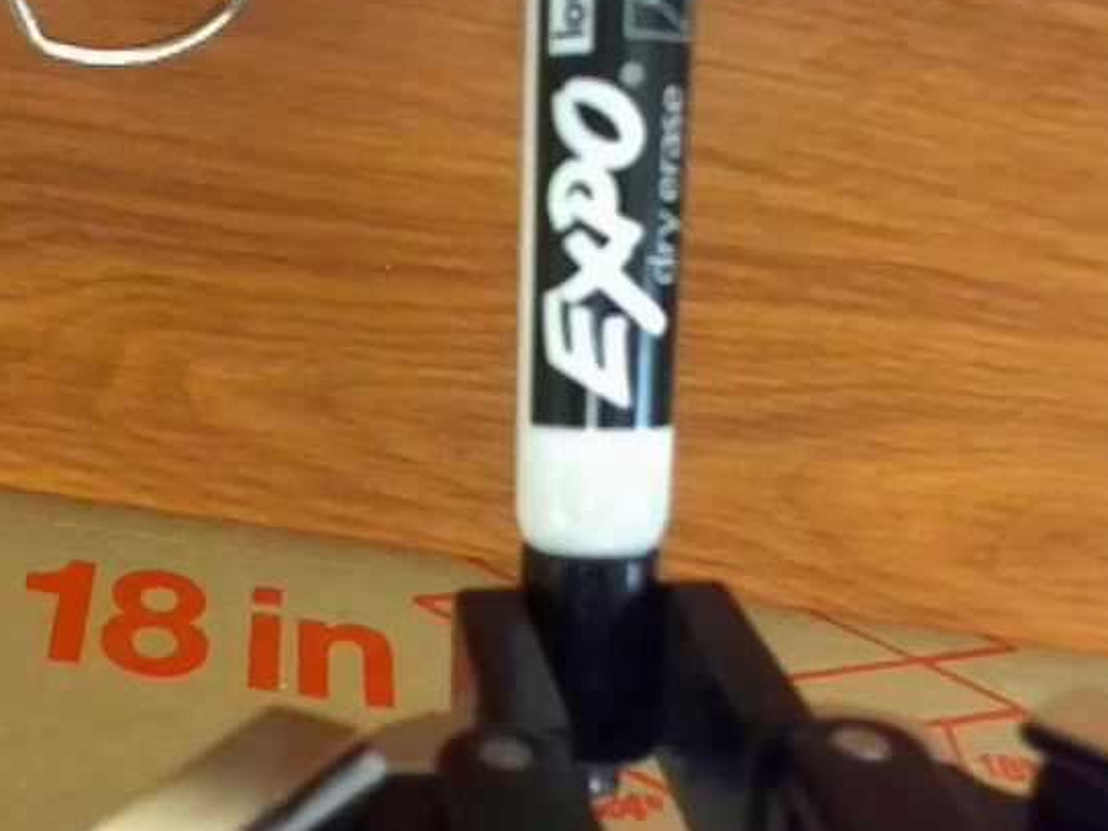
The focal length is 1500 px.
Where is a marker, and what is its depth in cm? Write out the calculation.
Location: (621, 323)
Edge pixels: (520, 260), (677, 268)
Size in the image = sqrt((677 - 520)^2 + (268 - 260)^2) = 157 px
Actual size: about 1.6 cm
Depth = focal length * actual size / size in the image = 1500 * 1.6 / 157 = 15.3 cm
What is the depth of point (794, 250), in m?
0.303
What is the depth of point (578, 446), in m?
0.158
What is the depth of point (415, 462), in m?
0.340
